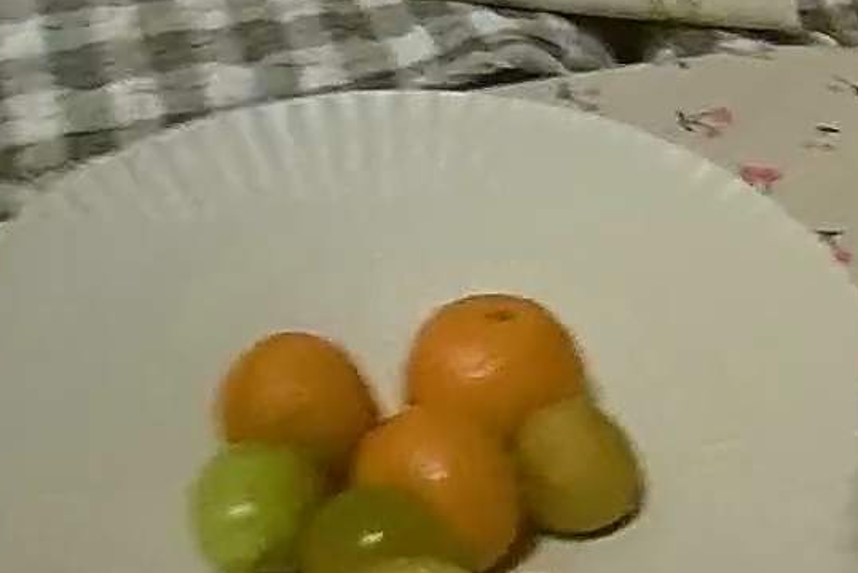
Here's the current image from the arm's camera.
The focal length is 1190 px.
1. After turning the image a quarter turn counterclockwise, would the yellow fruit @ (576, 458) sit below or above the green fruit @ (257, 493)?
above
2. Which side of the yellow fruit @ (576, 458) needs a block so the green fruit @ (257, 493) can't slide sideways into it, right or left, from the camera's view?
left
